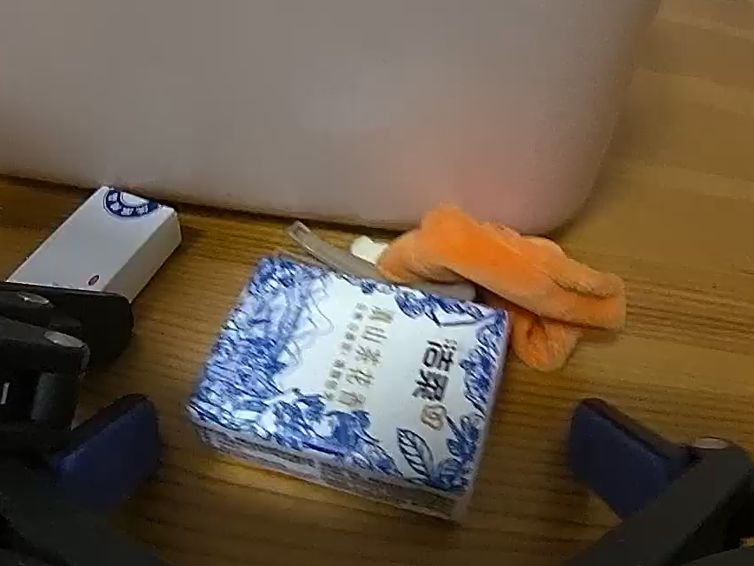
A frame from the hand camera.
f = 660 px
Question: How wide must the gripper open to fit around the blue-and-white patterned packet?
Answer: 2.5 inches.

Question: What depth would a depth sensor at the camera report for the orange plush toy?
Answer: 5.8 inches.

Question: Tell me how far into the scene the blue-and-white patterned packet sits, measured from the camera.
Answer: 5.5 inches.

